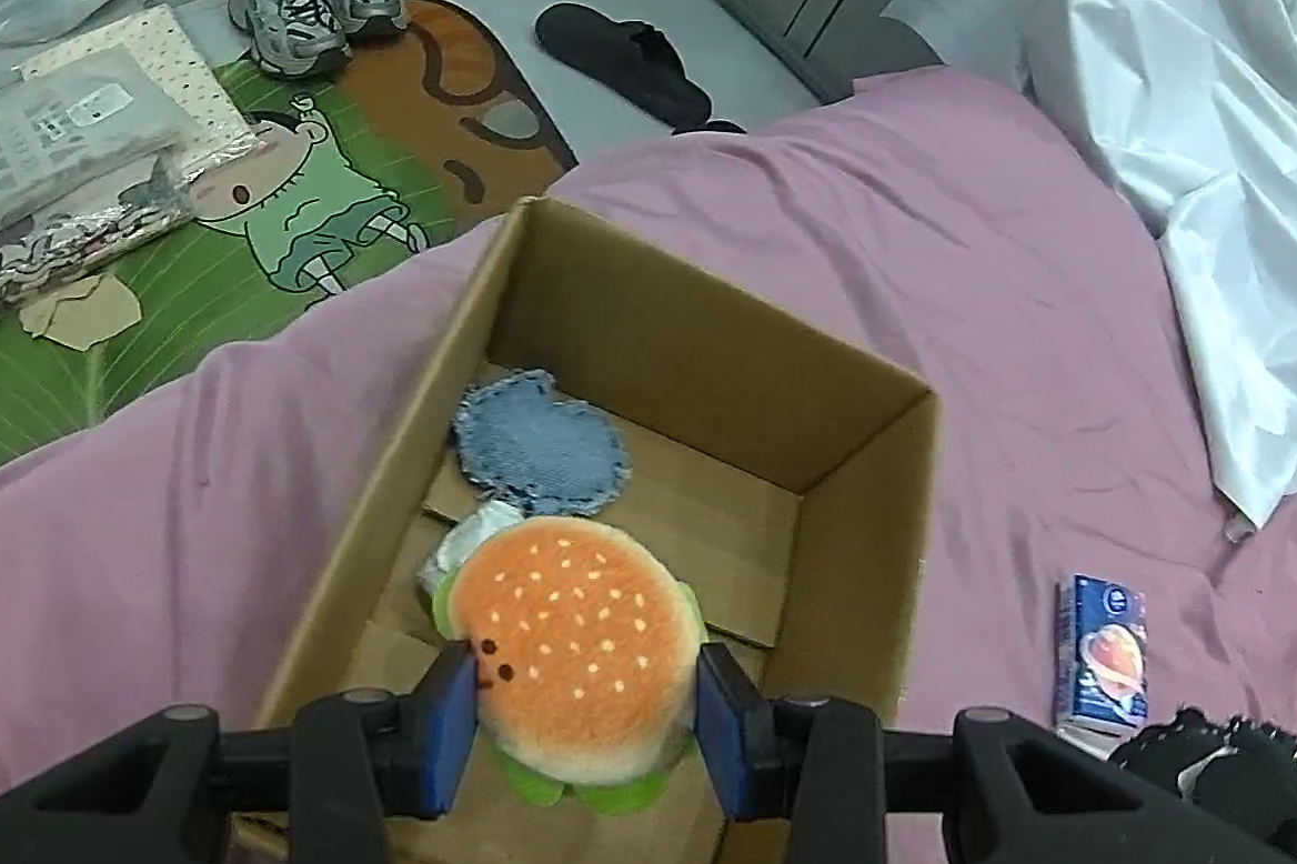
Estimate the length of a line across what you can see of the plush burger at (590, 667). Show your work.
True size ~ 5.8 cm
Endpoints: (539, 516), (638, 808)
Apparent size = sqrt((638 - 539)**2 + (808 - 516)**2) = 308 px
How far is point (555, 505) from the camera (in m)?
0.29
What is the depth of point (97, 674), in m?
0.23
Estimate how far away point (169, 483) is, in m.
0.26
